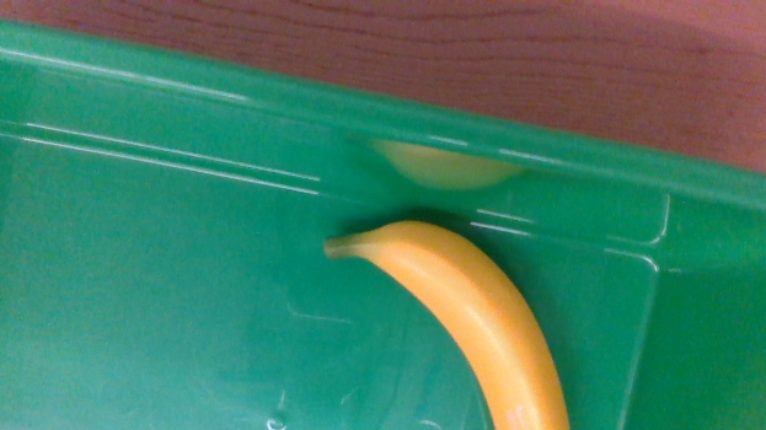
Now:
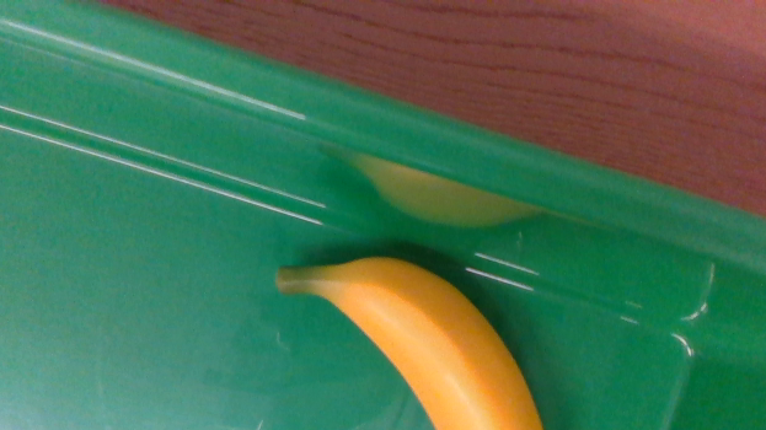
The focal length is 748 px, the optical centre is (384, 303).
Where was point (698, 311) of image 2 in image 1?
[660, 235]
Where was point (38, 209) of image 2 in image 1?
[129, 213]
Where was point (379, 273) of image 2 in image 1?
[404, 233]
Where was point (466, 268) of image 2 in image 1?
[471, 222]
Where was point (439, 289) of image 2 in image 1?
[453, 240]
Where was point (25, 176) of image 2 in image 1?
[115, 188]
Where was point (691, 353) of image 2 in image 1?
[657, 269]
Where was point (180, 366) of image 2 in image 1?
[253, 326]
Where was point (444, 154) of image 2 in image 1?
[455, 135]
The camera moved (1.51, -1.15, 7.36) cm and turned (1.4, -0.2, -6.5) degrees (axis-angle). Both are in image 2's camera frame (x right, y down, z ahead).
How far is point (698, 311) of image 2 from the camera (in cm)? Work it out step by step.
Match in image 1: (660, 235)
Lens distortion: small
Corrected for the turn = (660, 235) rotated by (-1.4, 0.2, 6.5) degrees = (667, 285)
Parallax in x = 667 - 698 = -31 px
Pixels from centre = 667 - 384 = 283 px
Depth = (focal length * move right - pixels from centre * move ahead) / parallax = (748 * 1.51 - 283 * 7.36) / (-31) = (1129.48 - 2082.88) / (-31) = -953.4 / (-31) = 30.8 cm
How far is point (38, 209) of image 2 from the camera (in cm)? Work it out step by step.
Match in image 1: (129, 213)
Lens distortion: small
Corrected for the turn = (129, 213) rotated by (-1.4, 0.2, 6.5) degrees = (143, 204)
Parallax in x = 143 - 38 = 105 px
Pixels from centre = 143 - 384 = -241 px
Depth = (focal length * move right - pixels from centre * move ahead) / parallax = (748 * 1.51 - (-241) * 7.36) / 105 = (1129.48 - (-1773.76)) / 105 = 2903.24 / 105 = 27.6 cm
